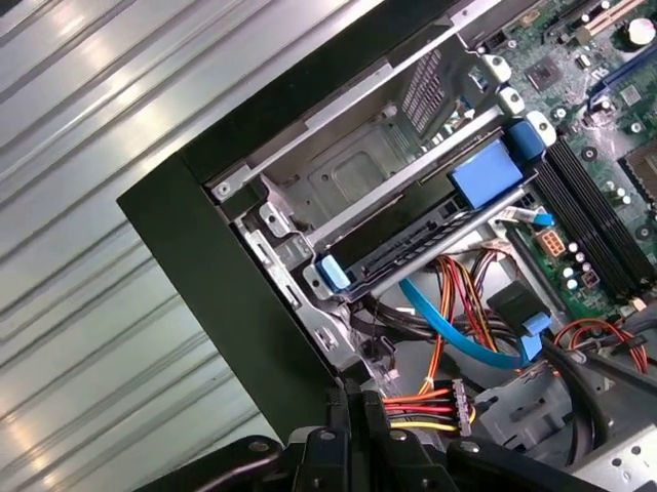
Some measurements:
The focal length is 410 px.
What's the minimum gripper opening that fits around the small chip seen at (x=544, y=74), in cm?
Best guess: 2.3 centimetres.
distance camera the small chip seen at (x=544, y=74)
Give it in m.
It's roughly 0.321 metres from the lens.
